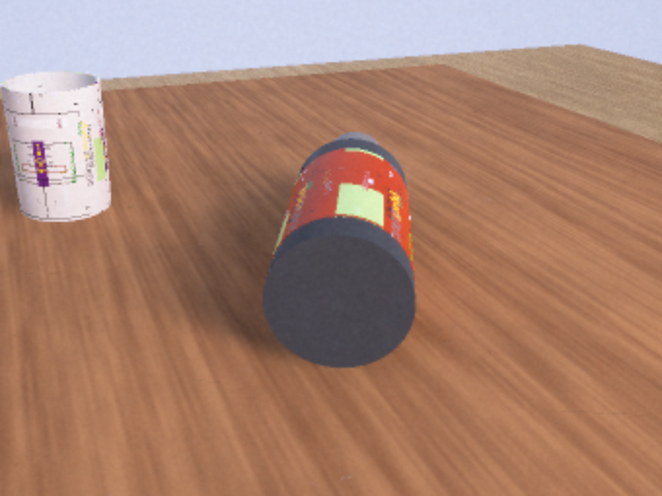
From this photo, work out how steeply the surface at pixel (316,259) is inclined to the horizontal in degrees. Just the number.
90
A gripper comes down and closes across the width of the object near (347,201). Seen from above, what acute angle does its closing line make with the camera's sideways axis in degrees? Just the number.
3
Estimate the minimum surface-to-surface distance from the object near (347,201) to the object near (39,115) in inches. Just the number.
4.1
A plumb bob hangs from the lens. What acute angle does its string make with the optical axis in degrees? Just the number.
64
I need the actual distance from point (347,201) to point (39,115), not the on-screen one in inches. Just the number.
6.6
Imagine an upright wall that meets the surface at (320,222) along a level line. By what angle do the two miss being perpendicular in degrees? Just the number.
18
